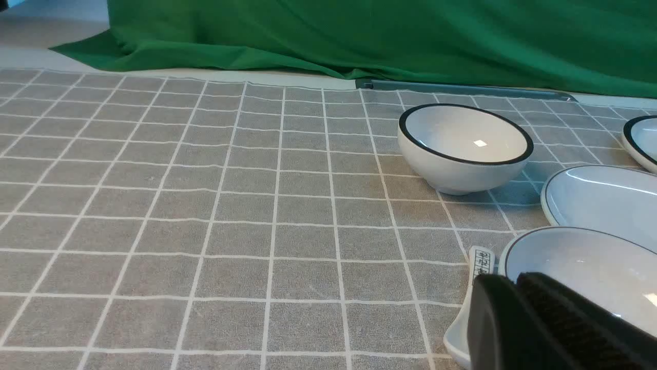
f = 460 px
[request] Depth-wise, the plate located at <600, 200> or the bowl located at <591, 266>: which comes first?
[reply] bowl
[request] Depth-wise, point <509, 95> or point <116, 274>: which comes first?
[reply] point <116, 274>
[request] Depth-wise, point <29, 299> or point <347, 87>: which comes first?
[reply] point <29, 299>
